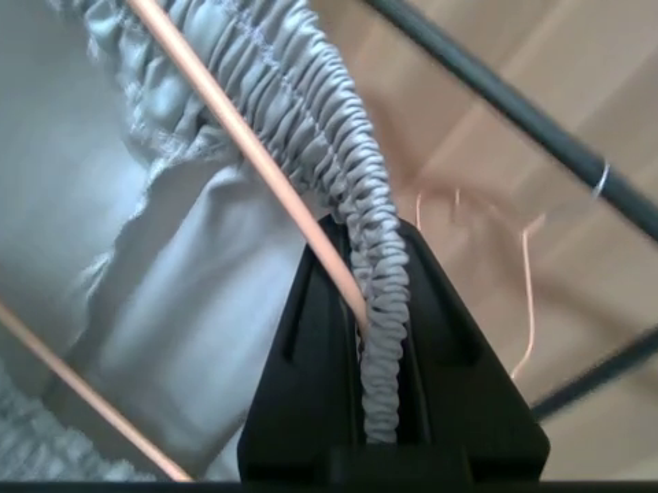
> Is the surface at (414, 117) nearer to the camera than the surface at (529, 48), or the other way round?
1: the surface at (414, 117)
2: the surface at (529, 48)
2
> By how much does the camera's distance to the surface at (588, 347) exceed its distance to the surface at (586, 385)?
1: 0.176 m
2: 0.299 m
1
> Guess how far the surface at (542, 84) is from the lens.
1: 0.466 m
2: 0.229 m
3: 0.948 m
4: 1.929 m
1
> How far into the scene is the surface at (581, 70), counting from the camera?
1: 0.681 m
2: 0.445 m
2
> What depth would a depth sensor at the camera report for the surface at (625, 121)?
1: 0.284 m
2: 0.714 m
3: 0.450 m
3
